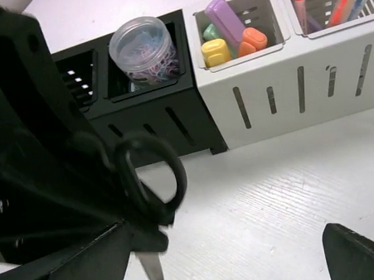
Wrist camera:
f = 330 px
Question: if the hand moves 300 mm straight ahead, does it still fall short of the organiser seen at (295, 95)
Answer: no

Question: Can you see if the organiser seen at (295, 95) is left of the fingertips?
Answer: no

